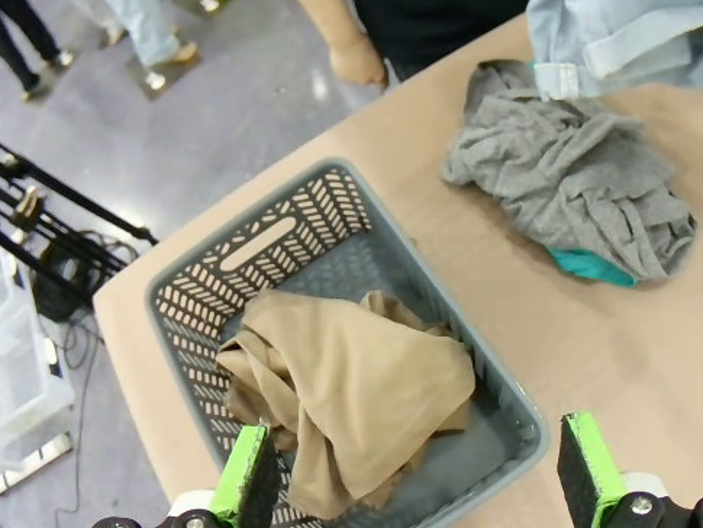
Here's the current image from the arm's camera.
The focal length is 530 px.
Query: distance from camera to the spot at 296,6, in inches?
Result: 78.0 in
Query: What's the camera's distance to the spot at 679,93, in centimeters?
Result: 51.6 cm
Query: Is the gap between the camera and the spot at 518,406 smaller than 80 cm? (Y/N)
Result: Y
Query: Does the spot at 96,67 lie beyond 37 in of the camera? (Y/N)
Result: Y
